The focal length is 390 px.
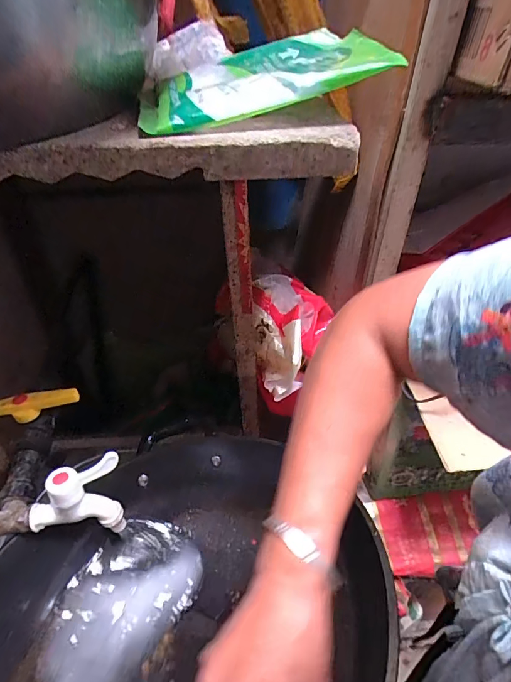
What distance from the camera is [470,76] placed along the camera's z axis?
322 millimetres

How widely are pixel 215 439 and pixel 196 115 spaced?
32.5cm

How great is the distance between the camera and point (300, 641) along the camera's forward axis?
23.4 cm

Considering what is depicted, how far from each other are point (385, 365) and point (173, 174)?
0.198 m

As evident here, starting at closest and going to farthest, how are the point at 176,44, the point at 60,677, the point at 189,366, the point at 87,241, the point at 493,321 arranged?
the point at 493,321, the point at 60,677, the point at 176,44, the point at 87,241, the point at 189,366

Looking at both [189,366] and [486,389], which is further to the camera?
[189,366]

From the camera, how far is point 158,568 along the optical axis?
416 mm

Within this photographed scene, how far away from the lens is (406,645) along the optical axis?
1.003 metres

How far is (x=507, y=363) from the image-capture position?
0.225 m

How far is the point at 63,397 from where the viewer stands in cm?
44.3

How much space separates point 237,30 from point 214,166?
294 mm

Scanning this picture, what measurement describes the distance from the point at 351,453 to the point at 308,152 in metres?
0.207

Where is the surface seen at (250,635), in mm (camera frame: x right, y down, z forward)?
(-3, 180, 240)

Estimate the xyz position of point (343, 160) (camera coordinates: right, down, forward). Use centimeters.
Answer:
(6.0, -12.4, 26.9)

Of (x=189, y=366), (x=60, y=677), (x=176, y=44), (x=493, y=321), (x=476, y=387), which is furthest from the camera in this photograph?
(x=189, y=366)

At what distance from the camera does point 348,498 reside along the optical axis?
264 mm

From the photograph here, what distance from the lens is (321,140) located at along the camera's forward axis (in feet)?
0.855

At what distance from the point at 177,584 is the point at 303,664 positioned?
0.685 ft

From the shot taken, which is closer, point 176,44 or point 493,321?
point 493,321

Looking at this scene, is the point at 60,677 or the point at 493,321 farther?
the point at 60,677

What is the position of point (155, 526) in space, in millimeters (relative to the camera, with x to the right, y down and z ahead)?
(-112, 209, 444)

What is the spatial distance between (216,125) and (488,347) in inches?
8.78

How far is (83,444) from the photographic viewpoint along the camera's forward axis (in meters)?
0.656
